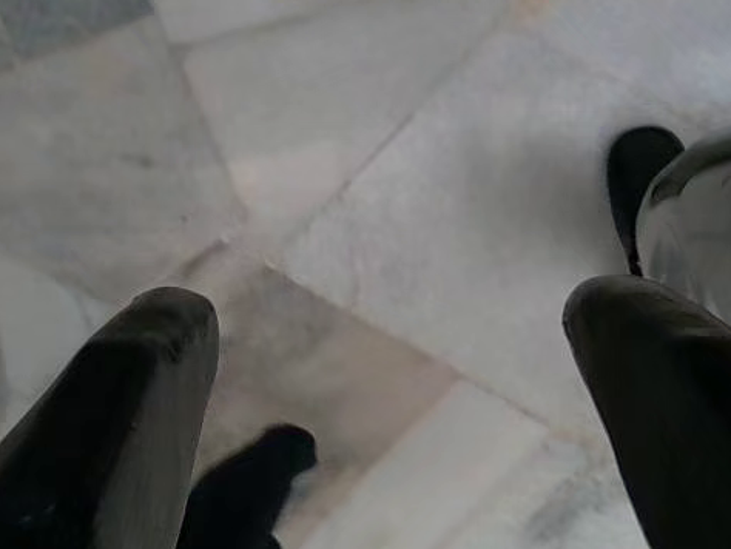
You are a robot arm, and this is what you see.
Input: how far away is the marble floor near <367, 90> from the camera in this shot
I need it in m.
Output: about 0.599m
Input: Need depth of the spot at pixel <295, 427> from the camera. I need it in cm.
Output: about 69.2cm
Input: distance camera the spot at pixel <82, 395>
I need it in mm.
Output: about 65mm
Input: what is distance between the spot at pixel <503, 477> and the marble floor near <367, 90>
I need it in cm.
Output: about 42.3cm
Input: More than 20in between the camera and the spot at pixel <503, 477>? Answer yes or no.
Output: yes
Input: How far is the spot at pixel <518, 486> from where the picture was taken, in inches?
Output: about 26.2in
